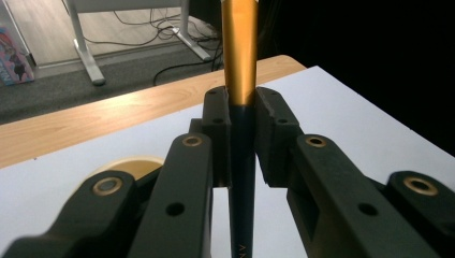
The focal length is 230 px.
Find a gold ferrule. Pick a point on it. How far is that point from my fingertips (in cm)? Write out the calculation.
Where the fingertips would meet: pixel (237, 118), depth ≈ 10.8 cm
Gold ferrule: pixel (241, 52), depth ≈ 9.8 cm
Ahead = object depth - fingertip depth = 9.8 - 10.8 = -1.0 cm
Right of the fingertips ≈ 0.1 cm
Down from the fingertips ≈ -2.8 cm
Total distance = sqrt(ahead^2 + right^2 + down^2) = sqrt((-1.0)^2 + 0.1^2 + (-2.8)^2) = 3.0 cm
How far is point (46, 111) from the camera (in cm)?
117.5
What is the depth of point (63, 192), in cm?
26.2
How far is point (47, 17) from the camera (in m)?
1.81
